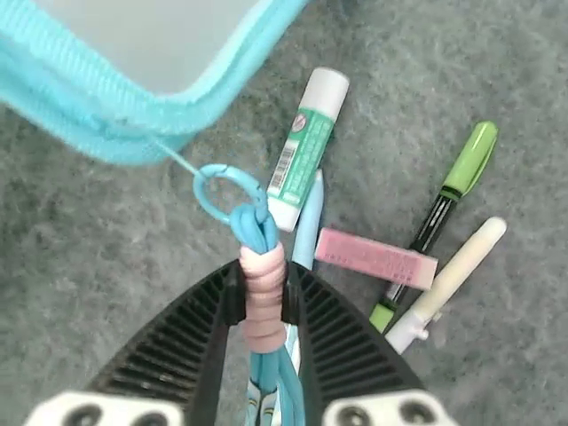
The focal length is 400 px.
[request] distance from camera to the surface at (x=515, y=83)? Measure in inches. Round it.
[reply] 9 in
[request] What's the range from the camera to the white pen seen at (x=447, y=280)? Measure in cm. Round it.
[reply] 22 cm
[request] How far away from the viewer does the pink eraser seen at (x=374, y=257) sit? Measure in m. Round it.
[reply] 0.20 m
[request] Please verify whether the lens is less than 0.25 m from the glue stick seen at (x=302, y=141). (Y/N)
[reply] Y
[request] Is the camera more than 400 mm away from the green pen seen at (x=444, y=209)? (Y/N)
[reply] N
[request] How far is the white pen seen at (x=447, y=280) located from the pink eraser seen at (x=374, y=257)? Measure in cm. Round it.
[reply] 5 cm
